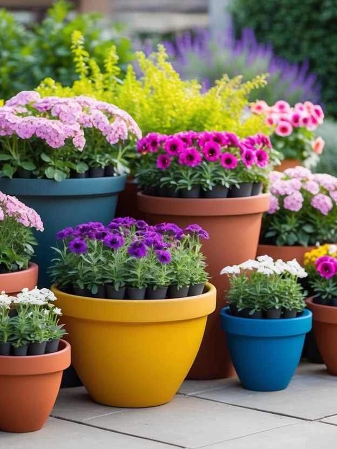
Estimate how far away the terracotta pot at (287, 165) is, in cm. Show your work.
Opposite edges: (273, 169), (299, 160)
Actual span ≈ 16.6 cm
Span in pixels = √((299 − 273)² + (169 − 160)²) = 28 px
Focal length ≈ 890 px
Distance = focal length × actual span ÷ span in pixels = 890 × 16.6 ÷ 28 = 527.6 cm
